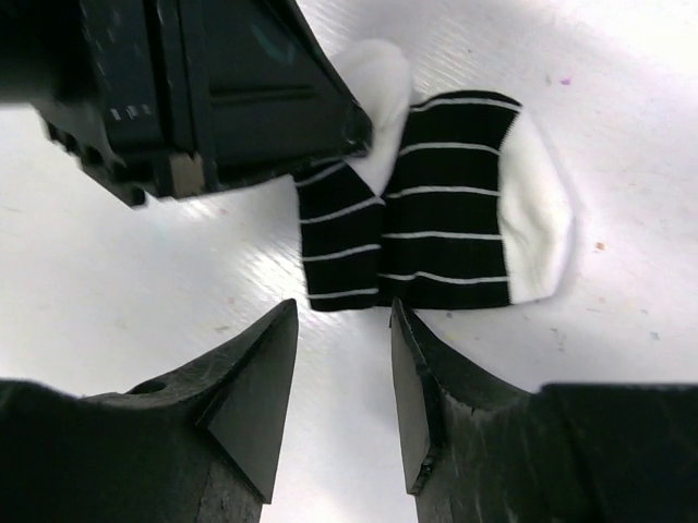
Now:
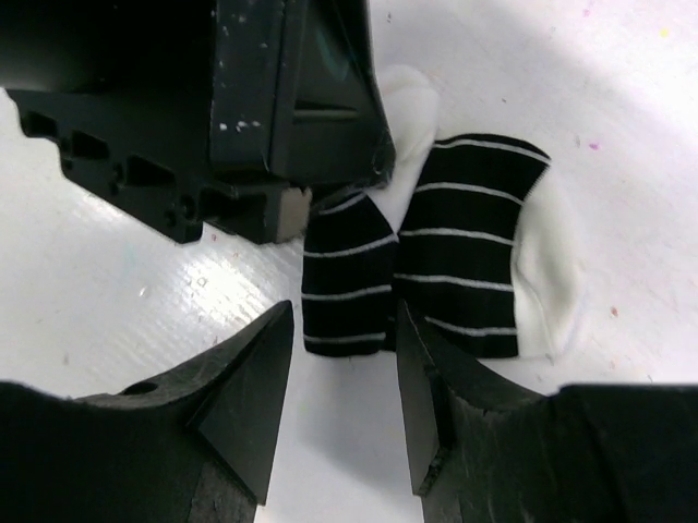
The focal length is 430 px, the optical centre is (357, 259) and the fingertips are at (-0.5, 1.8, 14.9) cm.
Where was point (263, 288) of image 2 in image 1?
[266, 252]
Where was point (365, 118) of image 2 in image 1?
[325, 94]
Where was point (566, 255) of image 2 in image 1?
[544, 198]
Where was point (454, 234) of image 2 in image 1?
[434, 191]
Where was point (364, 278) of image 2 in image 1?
[350, 238]
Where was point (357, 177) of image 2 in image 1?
[322, 147]
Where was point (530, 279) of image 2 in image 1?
[515, 226]
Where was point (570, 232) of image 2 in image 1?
[549, 174]
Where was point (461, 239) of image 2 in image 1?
[442, 194]
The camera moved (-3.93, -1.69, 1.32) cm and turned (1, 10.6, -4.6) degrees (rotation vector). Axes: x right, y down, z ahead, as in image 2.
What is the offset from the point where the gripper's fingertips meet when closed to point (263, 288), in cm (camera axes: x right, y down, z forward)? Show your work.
In image 1: (266, 252)
Lens distortion: small
Without the rotation = (266, 252) rotated by (-1, -10.6, 4.6) degrees = (179, 248)
Disparity in x = 179 − 263 = -84 px
Pixels from centre = 179 − 357 = -178 px
Depth = (focal length × move right − pixels from centre × move ahead) ÷ disparity = (430 × (-3.93) − (-178) × 1.32) ÷ (-84) = (-1689.9 − (-234.96)) ÷ (-84) = -1454.94 ÷ (-84) = 17.3 cm
Right of the camera = (x − centre x) × depth ÷ focal length = (263 − 357) × 17.3 ÷ 430 = -3.8 cm
Down from the camera = (y − centre y) × depth ÷ focal length = (288 − 259) × 17.3 ÷ 430 = 1.2 cm
From the fingertips = (right, down, depth) − fingertips = (-3.8, 1.2, 17.3) − (-0.5, 1.8, 14.9) = (-3.3, -0.6, 2.4) cm
Between the fingers? no
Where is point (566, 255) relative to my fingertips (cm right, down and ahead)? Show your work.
In image 1: (544, 198)
Lens distortion: small
Without the rotation = (544, 198) rotated by (-1, -10.6, 4.6) degrees = (459, 220)
Disparity in x = 459 − 566 = -107 px
Pixels from centre = 459 − 357 = 102 px
Depth = (focal length × move right − pixels from centre × move ahead) ÷ disparity = (430 × (-3.93) − 102 × 1.32) ÷ (-107) = (-1689.9 − 134.64) ÷ (-107) = -1824.54 ÷ (-107) = 17.1 cm
Right of the camera = (x − centre x) × depth ÷ focal length = (566 − 357) × 17.1 ÷ 430 = 8.3 cm
Down from the camera = (y − centre y) × depth ÷ focal length = (255 − 259) × 17.1 ÷ 430 = -0.2 cm
From the fingertips = (right, down, depth) − fingertips = (8.3, -0.2, 17.1) − (-0.5, 1.8, 14.9) = (8.8, -2.0, 2.2) cm
Between the fingers? no
